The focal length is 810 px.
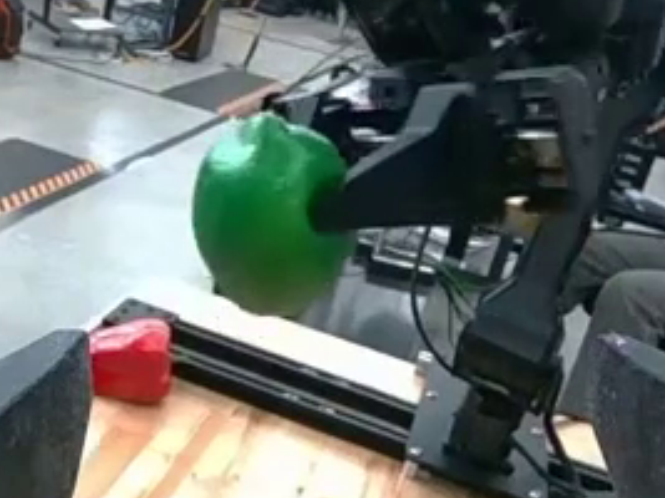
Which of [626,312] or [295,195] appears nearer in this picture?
[295,195]

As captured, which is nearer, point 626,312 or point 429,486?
point 429,486

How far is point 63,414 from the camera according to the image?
0.092m

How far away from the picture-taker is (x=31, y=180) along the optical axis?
130.51 inches

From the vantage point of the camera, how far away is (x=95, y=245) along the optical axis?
2913mm

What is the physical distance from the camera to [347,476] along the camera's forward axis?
27.37 inches

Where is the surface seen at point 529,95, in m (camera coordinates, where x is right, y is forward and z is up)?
(0.082, 0.345, 0.065)

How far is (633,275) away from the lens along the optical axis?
180.6 cm

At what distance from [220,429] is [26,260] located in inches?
86.21

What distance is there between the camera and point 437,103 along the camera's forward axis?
339 millimetres

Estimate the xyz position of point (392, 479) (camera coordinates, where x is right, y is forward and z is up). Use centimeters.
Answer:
(5.0, 70.8, -20.0)

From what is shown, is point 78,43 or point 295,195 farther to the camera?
point 78,43

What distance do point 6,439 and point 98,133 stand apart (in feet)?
13.742

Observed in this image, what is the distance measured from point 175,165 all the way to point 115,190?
0.540m

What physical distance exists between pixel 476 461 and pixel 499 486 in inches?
1.11

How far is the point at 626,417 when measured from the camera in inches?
3.93

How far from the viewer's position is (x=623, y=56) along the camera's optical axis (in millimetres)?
386
